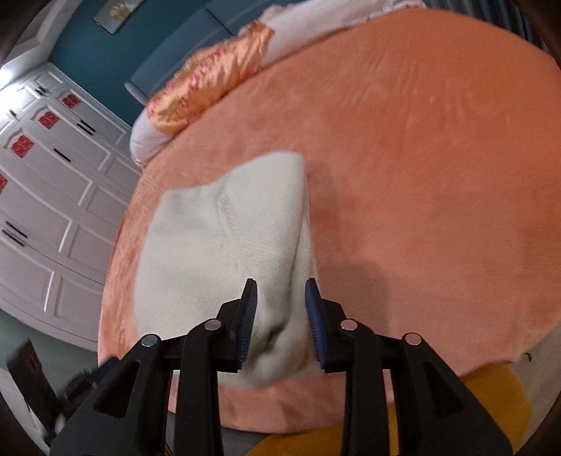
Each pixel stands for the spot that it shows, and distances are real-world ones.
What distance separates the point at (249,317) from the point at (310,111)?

approximately 35.8 centimetres

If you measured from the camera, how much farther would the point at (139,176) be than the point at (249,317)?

approximately 153.7 centimetres

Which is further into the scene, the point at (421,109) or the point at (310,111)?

the point at (310,111)

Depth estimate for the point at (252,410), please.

approximately 16.0 centimetres

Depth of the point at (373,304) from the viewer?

approximately 15.7 centimetres

